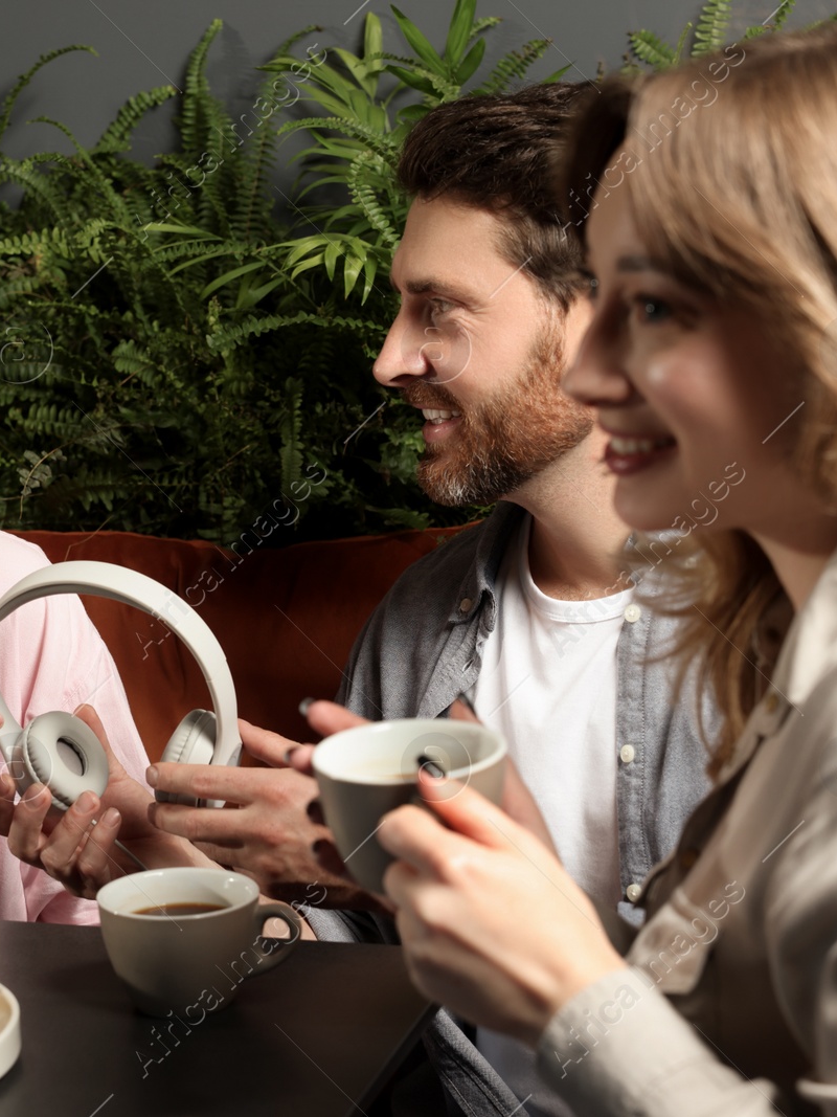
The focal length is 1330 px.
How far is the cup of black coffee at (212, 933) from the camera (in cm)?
128.0
